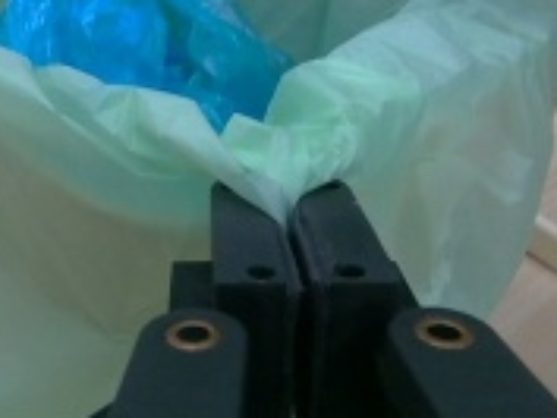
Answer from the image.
The camera depth at pixel (x=225, y=23) is 8 in.
The camera depth at pixel (x=354, y=127) is 5 in.
The camera depth at pixel (x=344, y=391) is 3 in.
The camera depth at pixel (x=335, y=359) is 3 in.
